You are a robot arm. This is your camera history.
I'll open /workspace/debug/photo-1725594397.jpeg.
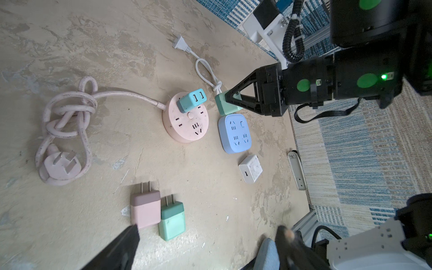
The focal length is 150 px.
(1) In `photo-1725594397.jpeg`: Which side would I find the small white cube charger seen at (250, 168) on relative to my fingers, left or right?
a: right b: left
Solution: a
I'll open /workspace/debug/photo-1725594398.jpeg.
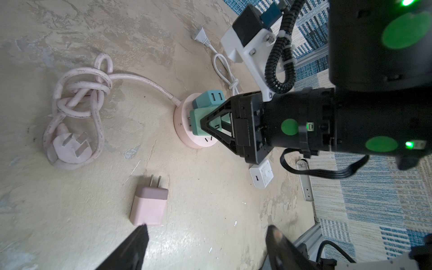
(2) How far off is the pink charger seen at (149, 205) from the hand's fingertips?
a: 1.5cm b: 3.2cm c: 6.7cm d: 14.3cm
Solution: d
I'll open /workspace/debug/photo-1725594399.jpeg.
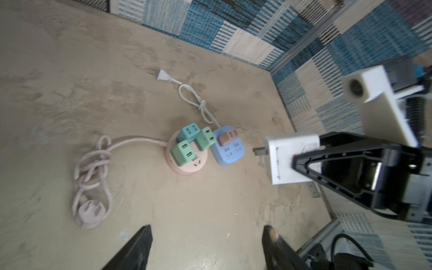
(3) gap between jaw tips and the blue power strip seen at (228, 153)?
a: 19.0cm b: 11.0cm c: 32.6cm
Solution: c
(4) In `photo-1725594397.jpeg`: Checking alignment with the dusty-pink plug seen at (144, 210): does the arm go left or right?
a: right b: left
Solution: b
